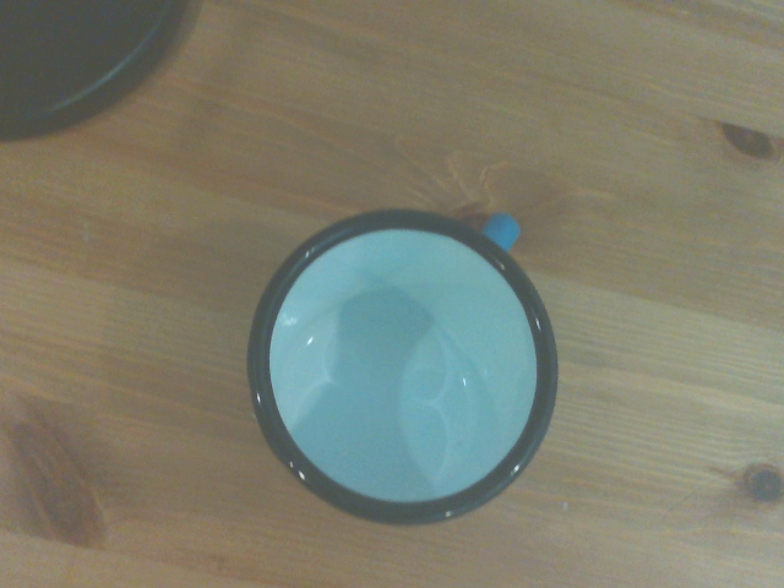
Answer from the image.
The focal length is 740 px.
Operator: Would you say the mug located at (404, 364) is narrower than 20 centimetres? Format: JSON
Robot: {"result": true}
Operator: With respect to the narrow blue loop handle located at (502, 227), what is the relative position of the mug located at (404, 364) along the camera's left/right, up/down and forward/back axes? (in centimeters) Round it. Positive means right and up and forward. Format: JSON
Robot: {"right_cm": -4, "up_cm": -5, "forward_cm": 0}
